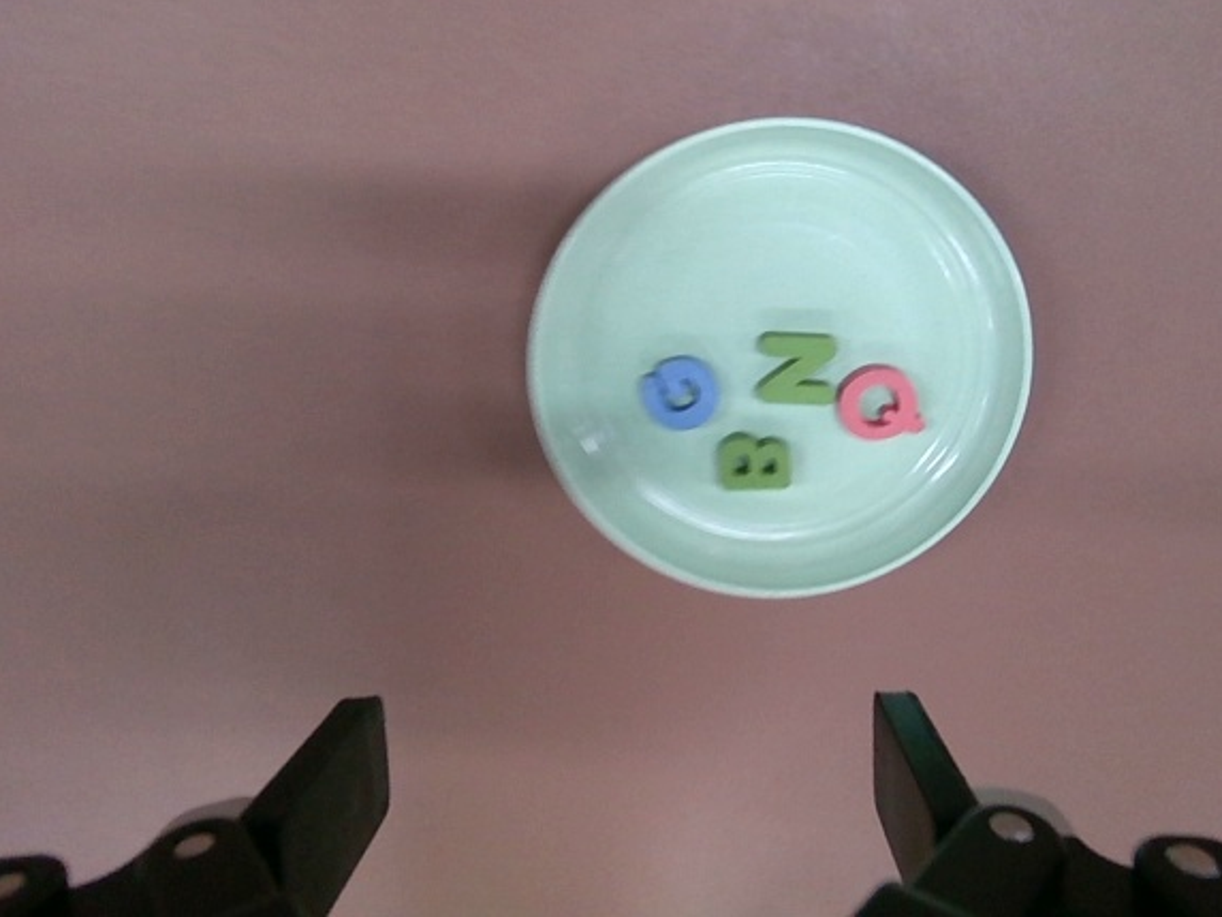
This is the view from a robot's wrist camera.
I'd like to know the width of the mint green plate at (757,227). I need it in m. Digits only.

0.196

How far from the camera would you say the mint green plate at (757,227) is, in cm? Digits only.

33.0

